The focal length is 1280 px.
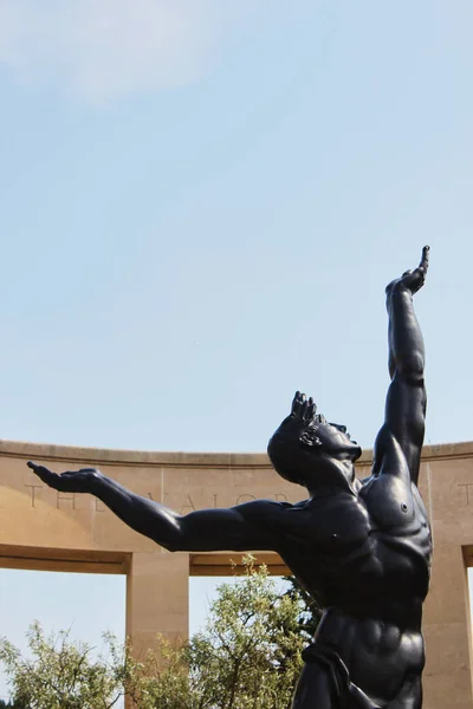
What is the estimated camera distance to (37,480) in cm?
2205

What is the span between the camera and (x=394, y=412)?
6.04 meters

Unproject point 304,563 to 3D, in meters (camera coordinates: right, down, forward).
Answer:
(0.30, 0.92, 5.61)

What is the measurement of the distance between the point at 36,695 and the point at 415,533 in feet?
47.8

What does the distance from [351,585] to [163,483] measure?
1747cm

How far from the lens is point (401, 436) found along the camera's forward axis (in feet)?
19.7

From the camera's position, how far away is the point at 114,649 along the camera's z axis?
66.5ft

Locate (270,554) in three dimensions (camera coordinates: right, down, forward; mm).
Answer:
(589, 3500, 22297)

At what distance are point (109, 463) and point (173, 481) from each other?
119 cm

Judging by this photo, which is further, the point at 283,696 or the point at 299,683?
the point at 283,696

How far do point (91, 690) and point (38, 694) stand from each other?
32.0 inches

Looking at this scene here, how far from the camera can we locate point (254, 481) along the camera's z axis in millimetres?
23016

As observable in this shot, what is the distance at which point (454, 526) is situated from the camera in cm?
2242

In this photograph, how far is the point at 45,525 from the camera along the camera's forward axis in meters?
21.8

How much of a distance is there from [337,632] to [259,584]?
14.5 m

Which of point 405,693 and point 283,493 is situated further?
point 283,493

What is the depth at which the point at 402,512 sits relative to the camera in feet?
18.6

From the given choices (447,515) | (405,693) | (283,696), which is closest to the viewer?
(405,693)

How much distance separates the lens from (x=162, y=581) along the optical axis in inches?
870

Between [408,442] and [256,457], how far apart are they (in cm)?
1720

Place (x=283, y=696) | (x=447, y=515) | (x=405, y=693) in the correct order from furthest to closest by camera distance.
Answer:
(x=447, y=515)
(x=283, y=696)
(x=405, y=693)

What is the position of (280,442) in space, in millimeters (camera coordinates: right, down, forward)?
(201, 400, 5797)

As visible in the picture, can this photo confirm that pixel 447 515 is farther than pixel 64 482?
Yes
